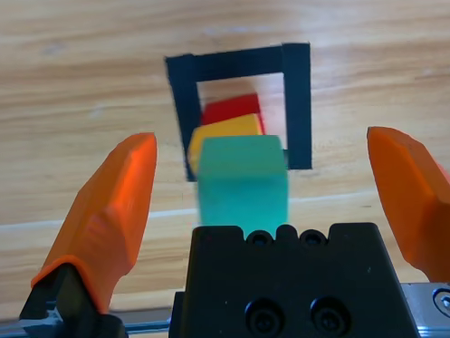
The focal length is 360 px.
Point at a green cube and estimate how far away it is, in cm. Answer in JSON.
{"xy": [257, 188], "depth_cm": 15.3}
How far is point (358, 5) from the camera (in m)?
0.24
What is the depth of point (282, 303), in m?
0.06
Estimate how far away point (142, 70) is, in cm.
25.4
